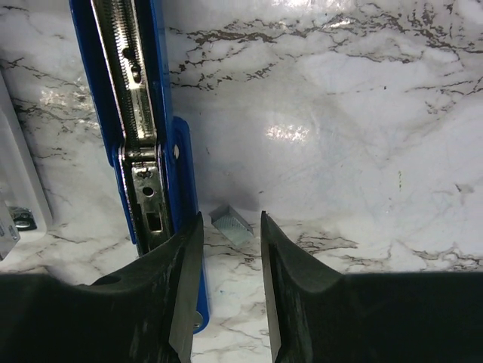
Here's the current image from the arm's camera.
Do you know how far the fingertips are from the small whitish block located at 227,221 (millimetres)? 9
